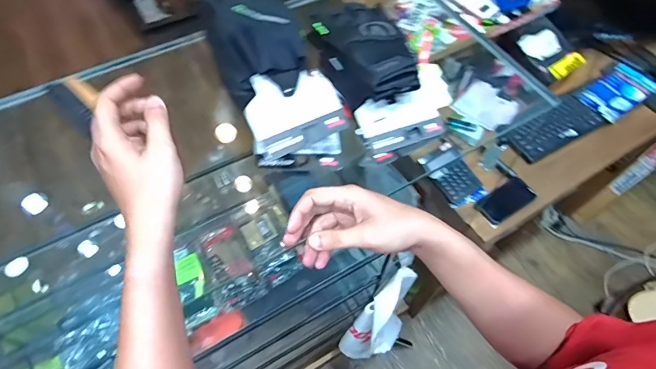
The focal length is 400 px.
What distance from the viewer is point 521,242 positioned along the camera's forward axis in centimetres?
175.2

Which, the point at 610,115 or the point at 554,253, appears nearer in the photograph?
the point at 610,115

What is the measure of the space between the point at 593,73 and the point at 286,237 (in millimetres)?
1181

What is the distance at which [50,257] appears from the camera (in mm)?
1036

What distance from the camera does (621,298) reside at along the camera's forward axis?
114.9 cm

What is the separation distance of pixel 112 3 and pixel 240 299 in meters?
2.139

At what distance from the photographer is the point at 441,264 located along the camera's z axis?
0.429 meters

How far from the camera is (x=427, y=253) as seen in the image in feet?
1.409

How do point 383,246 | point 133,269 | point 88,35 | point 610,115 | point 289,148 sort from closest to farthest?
point 133,269
point 383,246
point 289,148
point 610,115
point 88,35

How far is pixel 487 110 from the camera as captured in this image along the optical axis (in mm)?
1101

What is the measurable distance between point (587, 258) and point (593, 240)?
91 mm

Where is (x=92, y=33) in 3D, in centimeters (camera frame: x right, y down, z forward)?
(-136.2, -86.9, 236.2)

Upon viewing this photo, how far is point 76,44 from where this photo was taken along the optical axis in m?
2.285

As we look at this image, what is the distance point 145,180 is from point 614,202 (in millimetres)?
2002

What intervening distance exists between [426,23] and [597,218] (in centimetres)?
137.9

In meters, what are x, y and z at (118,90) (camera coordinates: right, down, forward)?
(-0.199, -0.089, 0.387)

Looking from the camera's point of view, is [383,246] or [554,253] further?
[554,253]

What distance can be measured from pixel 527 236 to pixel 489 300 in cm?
149.8

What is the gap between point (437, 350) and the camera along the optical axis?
147.2 centimetres

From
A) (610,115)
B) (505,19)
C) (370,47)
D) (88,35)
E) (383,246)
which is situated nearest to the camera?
(383,246)

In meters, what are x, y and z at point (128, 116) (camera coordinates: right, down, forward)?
(-0.202, -0.069, 0.412)

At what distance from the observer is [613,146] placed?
1015mm

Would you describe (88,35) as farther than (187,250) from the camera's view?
Yes
